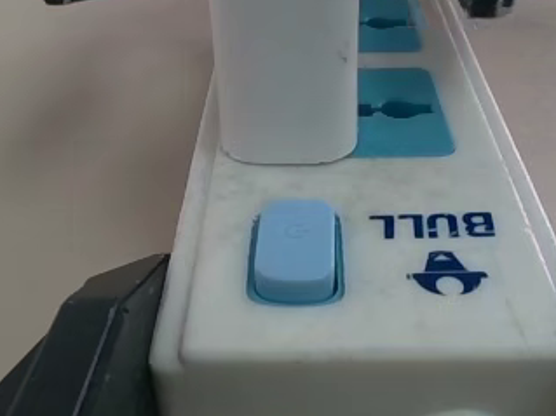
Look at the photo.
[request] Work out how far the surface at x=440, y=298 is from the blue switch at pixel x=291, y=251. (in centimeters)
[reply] 2.1 cm
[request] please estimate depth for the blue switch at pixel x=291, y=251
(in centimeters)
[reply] 9.4 cm
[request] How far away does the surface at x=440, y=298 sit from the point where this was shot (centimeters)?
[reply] 9.0 cm
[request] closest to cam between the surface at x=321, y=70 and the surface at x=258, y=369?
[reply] the surface at x=258, y=369
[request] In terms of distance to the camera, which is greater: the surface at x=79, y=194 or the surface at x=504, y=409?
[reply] the surface at x=79, y=194
